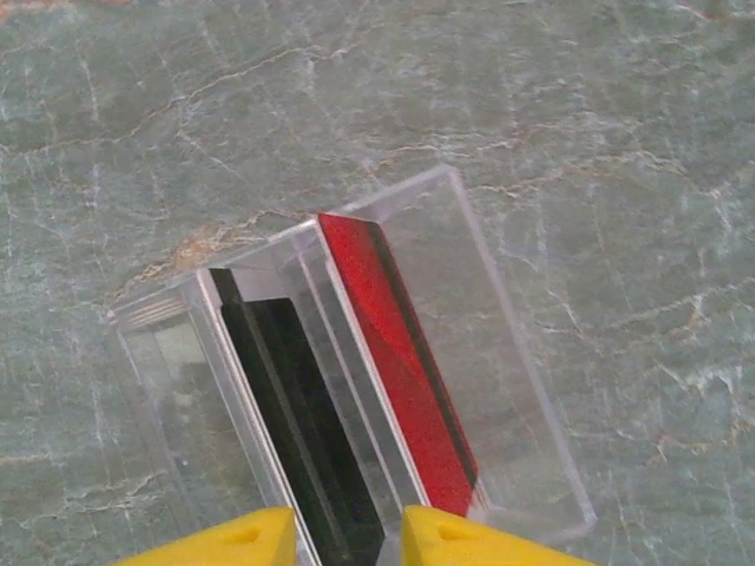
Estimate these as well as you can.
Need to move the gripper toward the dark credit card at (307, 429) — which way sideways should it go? left
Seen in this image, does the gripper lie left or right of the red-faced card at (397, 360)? left
